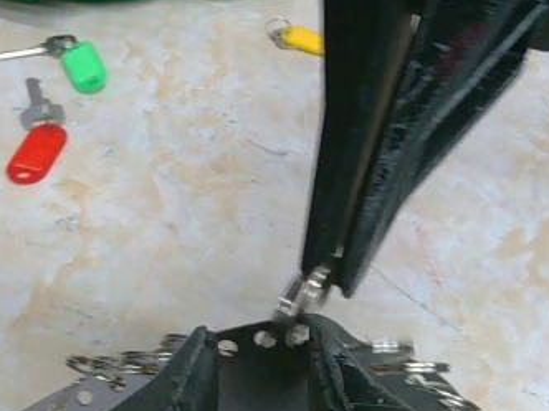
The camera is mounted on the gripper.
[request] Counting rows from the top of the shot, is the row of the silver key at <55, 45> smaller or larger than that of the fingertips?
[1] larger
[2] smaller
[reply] [2]
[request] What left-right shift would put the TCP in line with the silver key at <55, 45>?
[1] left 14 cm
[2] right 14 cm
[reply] [1]
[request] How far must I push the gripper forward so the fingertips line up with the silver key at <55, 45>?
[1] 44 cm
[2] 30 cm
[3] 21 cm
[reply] [2]
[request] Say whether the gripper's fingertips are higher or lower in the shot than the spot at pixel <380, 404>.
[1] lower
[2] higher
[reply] [2]
